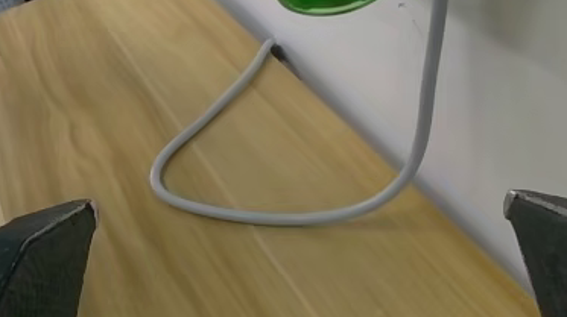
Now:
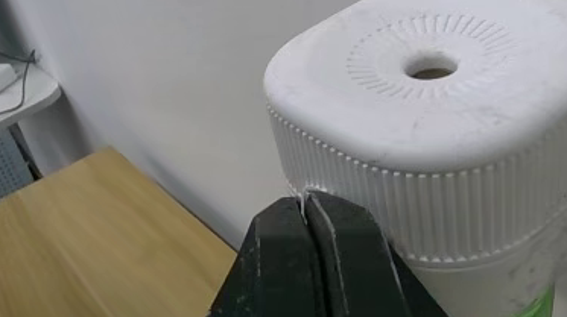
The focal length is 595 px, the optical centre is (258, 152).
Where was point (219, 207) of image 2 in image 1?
[245, 0]
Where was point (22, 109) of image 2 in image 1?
out of view
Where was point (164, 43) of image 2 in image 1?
out of view
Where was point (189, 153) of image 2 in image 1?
out of view
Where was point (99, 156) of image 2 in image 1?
out of view
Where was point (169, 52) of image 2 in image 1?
out of view
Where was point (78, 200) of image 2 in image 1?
out of view
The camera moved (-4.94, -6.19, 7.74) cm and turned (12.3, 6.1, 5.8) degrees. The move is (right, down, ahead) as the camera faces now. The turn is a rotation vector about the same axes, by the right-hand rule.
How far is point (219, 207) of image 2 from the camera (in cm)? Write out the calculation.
Match in image 1: (245, 0)
Lens distortion: small
Without the rotation = (245, 0) rotated by (-12.3, -6.1, -5.8) degrees = (174, 135)
Disparity in y = 135 − 207 = -72 px
Pixels from centre = 135 − 152 = -17 px
Depth = (focal length × move down − pixels from centre × move ahead) ÷ disparity = (595 × (-6.19) − (-17) × 7.74) ÷ (-72) = (-3683.05 − (-131.58)) ÷ (-72) = -3551.47 ÷ (-72) = 49.3 cm
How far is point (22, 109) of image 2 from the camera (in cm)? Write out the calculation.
Match in image 1: out of view, so can't triangulate
Estimated depth ≈ 80.7 cm
